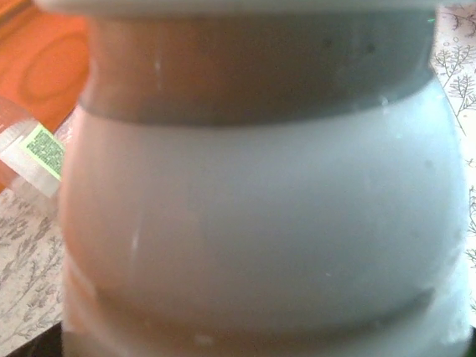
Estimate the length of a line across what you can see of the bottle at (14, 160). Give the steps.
Real span ≈ 7.2 cm
Edges: (0, 181), (42, 124)
Span in pixels = √((42 − 0)² + (181 − 124)²) = 71 px
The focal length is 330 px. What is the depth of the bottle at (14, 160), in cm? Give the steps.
Depth = focal length × real span / span in pixels = 330 × 7.2 / 71 = 33.5 cm
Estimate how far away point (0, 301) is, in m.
0.338
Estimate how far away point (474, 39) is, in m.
0.346
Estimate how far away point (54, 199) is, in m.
0.350
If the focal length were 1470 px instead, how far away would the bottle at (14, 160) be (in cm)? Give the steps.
Depth = focal length × real span / span in pixels = 1470 × 7.2 / 71 = 149.1 cm
